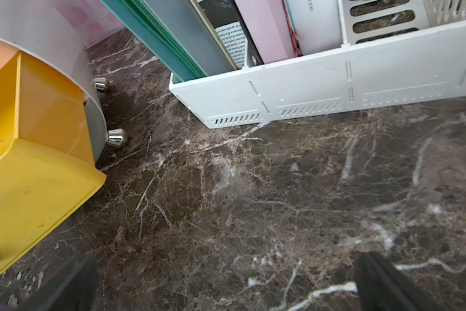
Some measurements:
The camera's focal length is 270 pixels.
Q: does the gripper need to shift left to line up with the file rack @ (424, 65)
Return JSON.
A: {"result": false}
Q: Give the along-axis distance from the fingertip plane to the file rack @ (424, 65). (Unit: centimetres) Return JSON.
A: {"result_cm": 14}
